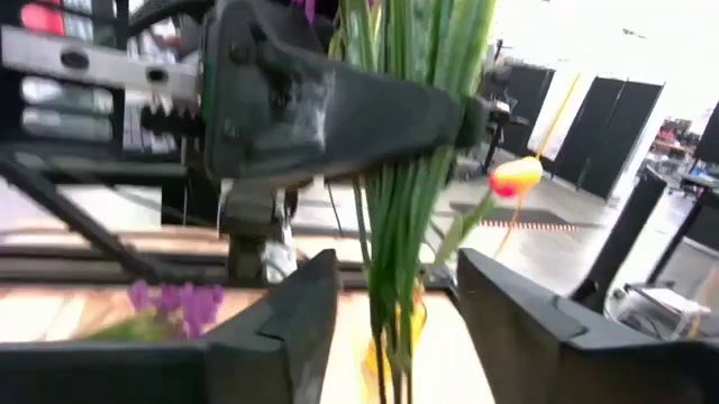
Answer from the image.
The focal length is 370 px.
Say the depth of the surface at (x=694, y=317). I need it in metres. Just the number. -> 2.43
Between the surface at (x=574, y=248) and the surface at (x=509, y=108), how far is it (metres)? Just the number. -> 2.37
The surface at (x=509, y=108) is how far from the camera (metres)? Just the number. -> 5.05
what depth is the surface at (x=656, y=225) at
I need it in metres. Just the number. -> 3.93
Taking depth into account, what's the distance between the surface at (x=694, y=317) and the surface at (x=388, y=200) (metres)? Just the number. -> 3.30
